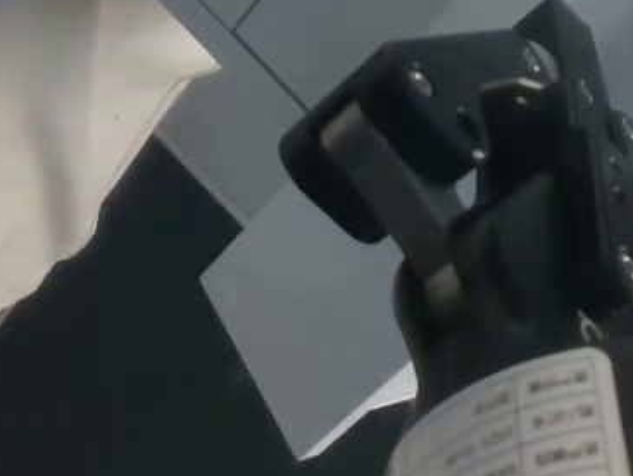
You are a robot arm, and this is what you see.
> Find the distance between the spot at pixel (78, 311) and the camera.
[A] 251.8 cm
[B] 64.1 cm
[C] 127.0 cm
[C] 127.0 cm
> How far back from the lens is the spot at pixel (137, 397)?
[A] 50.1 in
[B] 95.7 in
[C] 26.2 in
[A] 50.1 in
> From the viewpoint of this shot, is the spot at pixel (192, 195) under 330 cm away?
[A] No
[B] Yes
[B] Yes
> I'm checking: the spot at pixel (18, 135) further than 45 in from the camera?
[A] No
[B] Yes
[A] No
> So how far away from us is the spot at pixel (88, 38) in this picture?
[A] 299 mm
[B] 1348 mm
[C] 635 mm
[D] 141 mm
[C] 635 mm
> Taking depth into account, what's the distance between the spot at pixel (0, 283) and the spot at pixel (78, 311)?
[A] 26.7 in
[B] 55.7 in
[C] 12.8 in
[C] 12.8 in
